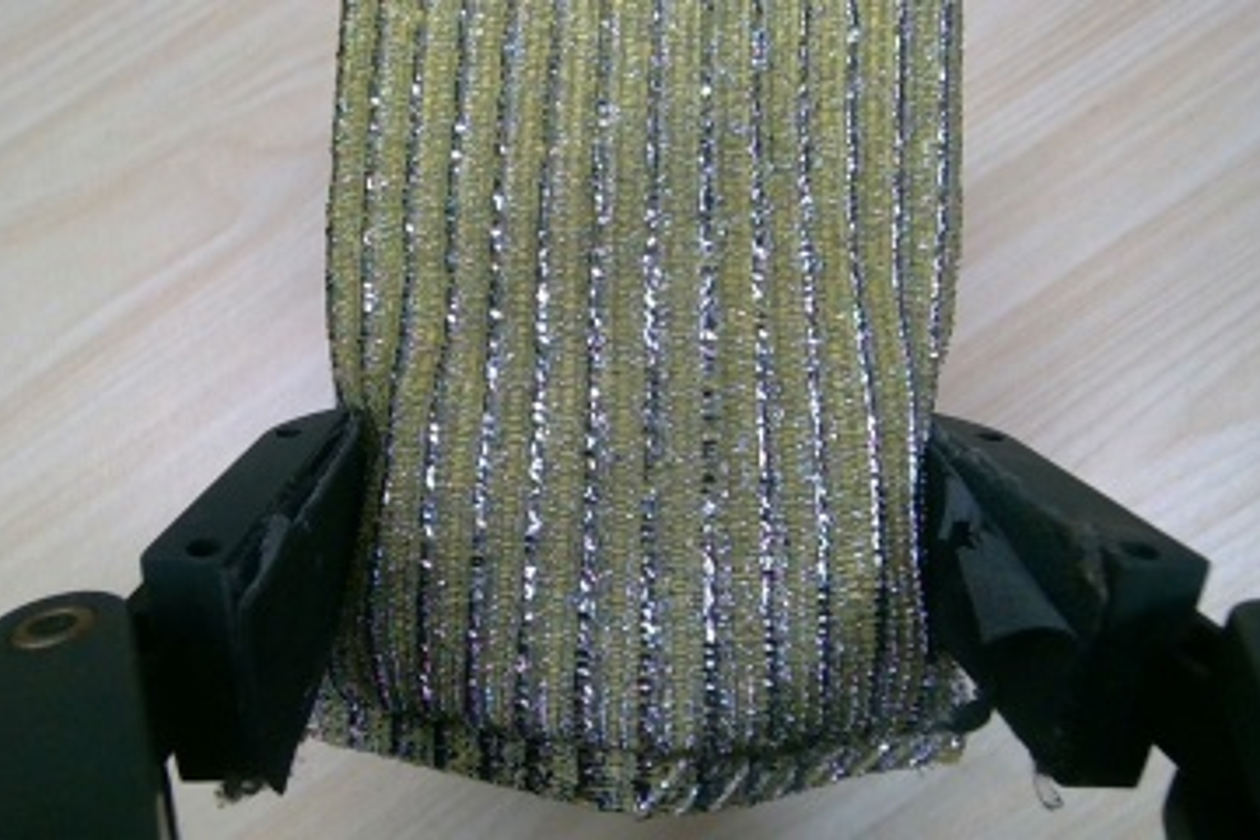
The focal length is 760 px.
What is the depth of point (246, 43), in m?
0.199
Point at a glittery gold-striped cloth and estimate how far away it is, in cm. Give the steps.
Location: (649, 187)
Endpoints: (358, 407), (929, 407)
Size in the image = 929 - 358 = 571 px
True size ~ 6.7 cm
Depth = focal length * true size / size in the image = 760 * 6.7 / 571 = 8.9 cm
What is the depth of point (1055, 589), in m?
0.069
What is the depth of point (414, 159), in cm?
9.1
